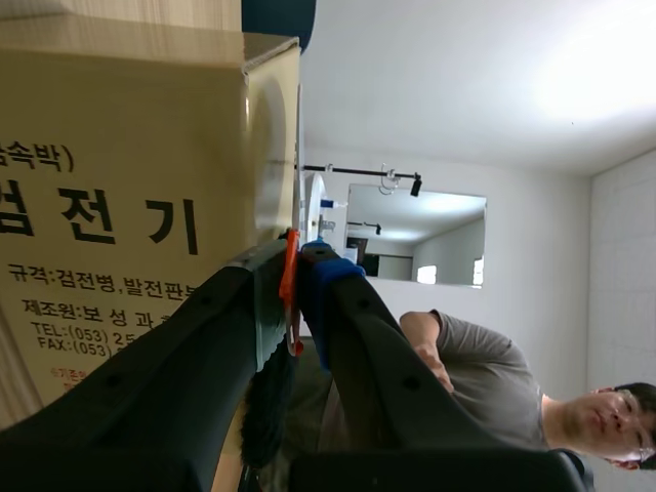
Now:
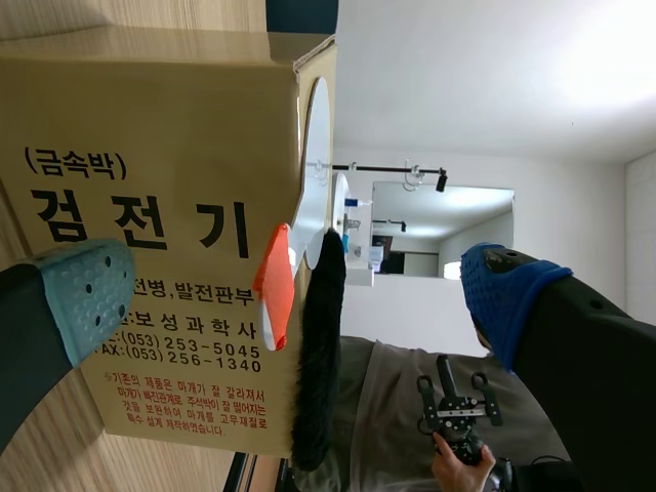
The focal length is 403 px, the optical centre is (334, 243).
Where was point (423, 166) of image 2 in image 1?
[399, 170]
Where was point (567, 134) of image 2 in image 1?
[538, 146]
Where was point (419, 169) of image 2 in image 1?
[395, 173]
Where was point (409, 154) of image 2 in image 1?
[386, 158]
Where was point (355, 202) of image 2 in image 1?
[330, 203]
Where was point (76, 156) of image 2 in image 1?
[21, 146]
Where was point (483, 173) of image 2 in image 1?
[457, 180]
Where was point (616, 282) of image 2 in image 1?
[580, 290]
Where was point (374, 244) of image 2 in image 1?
[349, 246]
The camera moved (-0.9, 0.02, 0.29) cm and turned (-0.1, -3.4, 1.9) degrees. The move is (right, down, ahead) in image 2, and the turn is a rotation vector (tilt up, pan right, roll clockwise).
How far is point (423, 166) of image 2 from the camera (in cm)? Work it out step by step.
Match in image 1: (399, 170)
Lens distortion: small
With the camera's turn undone = (399, 170) rotated by (0.1, 3.4, -1.9) degrees = (421, 166)
Disparity in x = 421 - 423 = -2 px, too small to triangulate
Estimated depth ≈ 249.1 cm
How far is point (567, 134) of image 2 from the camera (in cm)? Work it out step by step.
Match in image 1: (538, 146)
Lens distortion: small
With the camera's turn undone = (538, 146) rotated by (0.1, 3.4, -1.9) degrees = (566, 135)
Disparity in x = 566 - 567 = -1 px, too small to triangulate
Estimated depth ≈ 207.0 cm
